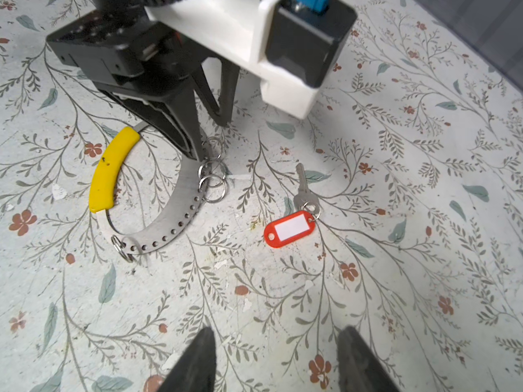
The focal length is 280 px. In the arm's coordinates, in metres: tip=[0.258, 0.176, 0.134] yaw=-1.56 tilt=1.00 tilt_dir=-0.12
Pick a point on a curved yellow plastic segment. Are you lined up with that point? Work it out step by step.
Curved yellow plastic segment: at (113, 170)
Where the gripper would land if it went straight down: (243, 347)
Offset right in the image ≈ -0.120 m
Offset up in the image ≈ 0.127 m
Image right, in the arm's axes = (cos(yaw), sin(yaw)) = (cos(-1.56), sin(-1.56)) = (0.011, -1.000)
Image up, in the arm's axes = (-sin(yaw), cos(yaw)) = (1.000, 0.011)
Move = offset right × image right + offset up × image up = -0.120 × (0.011, -1.000) + 0.127 × (1.000, 0.011) = (0.126, 0.121) m
New position = tip + move = (0.258, 0.176) + (0.126, 0.121) = (0.384, 0.297) m
Distance to move = √(0.126² + 0.121²) = 0.175 m
Lined up (within 0.02 m)? 0.175 ≥ 0.02, so no
